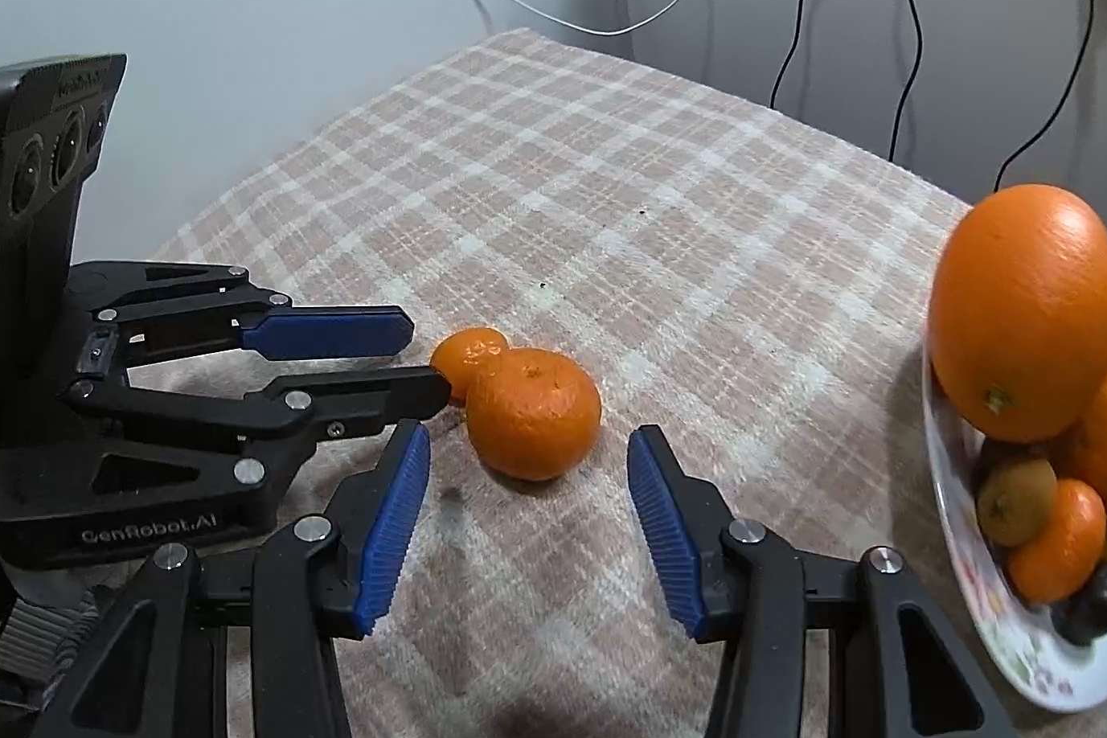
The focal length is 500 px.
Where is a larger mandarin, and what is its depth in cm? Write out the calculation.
Pixel: (535, 411)
Endpoints: (465, 404), (600, 426)
Span in the image = √((600 - 465)² + (426 - 404)²) = 137 px
Physical span ≈ 3.8 cm
Depth = focal length · physical span / span in the image = 500 · 3.8 / 137 = 13.9 cm
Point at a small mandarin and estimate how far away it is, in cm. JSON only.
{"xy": [466, 354], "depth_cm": 15.7}
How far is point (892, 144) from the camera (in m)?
0.305
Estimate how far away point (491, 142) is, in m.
0.276
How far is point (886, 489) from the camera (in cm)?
11.7
